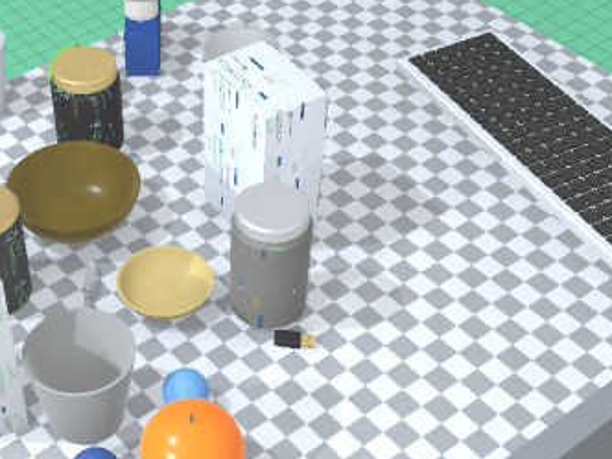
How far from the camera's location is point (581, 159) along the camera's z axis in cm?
118.8

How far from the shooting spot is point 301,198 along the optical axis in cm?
96.4

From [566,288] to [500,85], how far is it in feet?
0.937

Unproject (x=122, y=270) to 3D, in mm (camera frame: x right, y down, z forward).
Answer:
(-168, 37, 1032)

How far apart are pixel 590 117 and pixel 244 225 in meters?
0.470

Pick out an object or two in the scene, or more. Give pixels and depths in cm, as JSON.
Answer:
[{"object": "keyboard", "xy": [588, 176], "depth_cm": 117.1}, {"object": "cup", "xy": [82, 365], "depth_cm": 94.5}, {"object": "jar", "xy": [87, 96], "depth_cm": 111.0}]

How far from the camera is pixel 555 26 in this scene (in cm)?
285.1

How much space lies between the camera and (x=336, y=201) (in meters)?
1.148

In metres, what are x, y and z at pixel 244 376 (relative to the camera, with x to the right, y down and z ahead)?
(-0.053, 0.127, 0.980)

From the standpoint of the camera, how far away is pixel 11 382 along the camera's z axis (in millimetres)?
879

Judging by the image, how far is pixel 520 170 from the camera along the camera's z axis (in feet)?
3.858

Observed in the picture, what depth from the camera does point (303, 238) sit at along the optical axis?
956 mm

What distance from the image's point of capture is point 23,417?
914 mm

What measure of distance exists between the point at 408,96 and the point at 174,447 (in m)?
0.577
